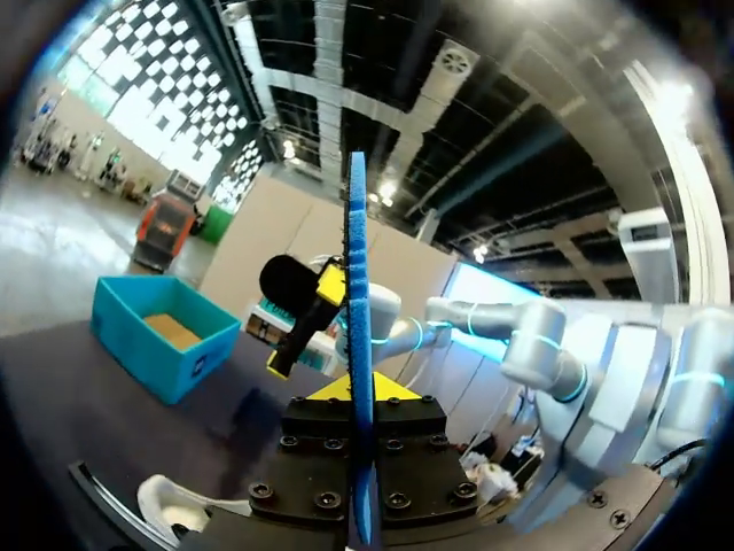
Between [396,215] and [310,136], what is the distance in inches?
154.68

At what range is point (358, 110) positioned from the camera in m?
4.663

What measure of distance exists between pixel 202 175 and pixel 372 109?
209.66 inches

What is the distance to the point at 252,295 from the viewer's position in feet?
7.924

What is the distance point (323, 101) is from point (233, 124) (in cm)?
345.7

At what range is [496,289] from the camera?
74.28 inches

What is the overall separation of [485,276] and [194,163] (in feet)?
25.183

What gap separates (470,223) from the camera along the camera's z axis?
6746 mm

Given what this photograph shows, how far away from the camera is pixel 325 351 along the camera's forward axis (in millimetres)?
1780

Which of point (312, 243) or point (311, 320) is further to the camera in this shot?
point (312, 243)

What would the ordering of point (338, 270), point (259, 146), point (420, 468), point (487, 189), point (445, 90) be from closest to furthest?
point (420, 468), point (338, 270), point (445, 90), point (487, 189), point (259, 146)

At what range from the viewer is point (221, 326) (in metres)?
0.665

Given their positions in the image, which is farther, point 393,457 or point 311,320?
point 311,320

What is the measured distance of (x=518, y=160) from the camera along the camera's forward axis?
12.410 ft

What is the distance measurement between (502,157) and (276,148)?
7.376 metres

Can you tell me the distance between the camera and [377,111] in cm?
448.4

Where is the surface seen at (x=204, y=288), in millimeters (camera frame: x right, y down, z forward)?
(-1877, 85, 2403)

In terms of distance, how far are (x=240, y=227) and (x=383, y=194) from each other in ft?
19.181

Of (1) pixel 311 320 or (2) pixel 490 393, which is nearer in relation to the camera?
(1) pixel 311 320

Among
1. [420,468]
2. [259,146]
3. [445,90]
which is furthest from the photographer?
[259,146]

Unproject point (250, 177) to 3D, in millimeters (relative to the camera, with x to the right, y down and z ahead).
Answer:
(-4123, -3760, 7500)

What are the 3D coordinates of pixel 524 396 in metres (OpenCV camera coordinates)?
(1.981, 1.425, 2.275)

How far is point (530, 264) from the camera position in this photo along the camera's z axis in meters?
6.234
